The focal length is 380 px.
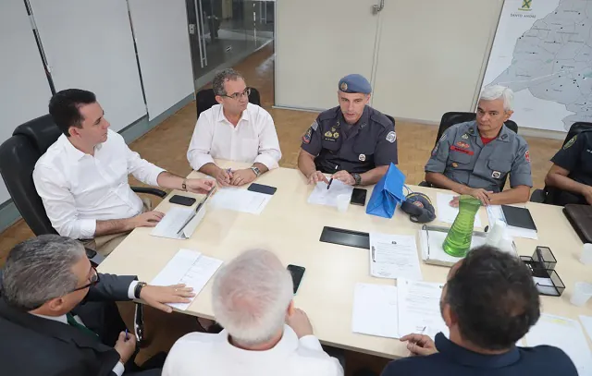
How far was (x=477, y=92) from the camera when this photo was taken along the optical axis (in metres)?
4.64

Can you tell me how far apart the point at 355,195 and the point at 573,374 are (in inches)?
48.7

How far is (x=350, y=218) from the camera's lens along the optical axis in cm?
187

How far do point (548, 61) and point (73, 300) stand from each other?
505cm

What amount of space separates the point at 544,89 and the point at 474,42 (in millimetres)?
995

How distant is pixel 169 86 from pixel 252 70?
2337mm

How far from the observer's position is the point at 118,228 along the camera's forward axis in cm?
193

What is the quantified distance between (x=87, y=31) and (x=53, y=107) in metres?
2.20

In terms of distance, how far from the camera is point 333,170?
2523 millimetres

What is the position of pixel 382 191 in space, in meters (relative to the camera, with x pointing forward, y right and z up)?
(1.85, 0.43, -0.02)

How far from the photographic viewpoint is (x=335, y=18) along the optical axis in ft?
15.4

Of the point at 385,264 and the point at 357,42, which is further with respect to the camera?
the point at 357,42

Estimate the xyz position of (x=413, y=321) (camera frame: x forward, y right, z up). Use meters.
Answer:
(1.32, 0.41, -0.47)

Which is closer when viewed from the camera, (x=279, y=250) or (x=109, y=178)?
(x=279, y=250)

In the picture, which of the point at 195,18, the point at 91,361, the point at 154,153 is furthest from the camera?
the point at 195,18

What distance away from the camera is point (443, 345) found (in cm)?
100

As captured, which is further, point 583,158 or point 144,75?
point 144,75

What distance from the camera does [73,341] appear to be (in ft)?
3.98

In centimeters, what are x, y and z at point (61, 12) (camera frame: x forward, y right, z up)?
(321, -200, 150)

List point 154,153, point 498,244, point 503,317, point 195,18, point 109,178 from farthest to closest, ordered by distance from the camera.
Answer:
point 195,18, point 154,153, point 109,178, point 498,244, point 503,317

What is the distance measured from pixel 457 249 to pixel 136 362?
173 cm

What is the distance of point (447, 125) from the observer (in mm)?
2521

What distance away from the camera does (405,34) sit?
455 centimetres
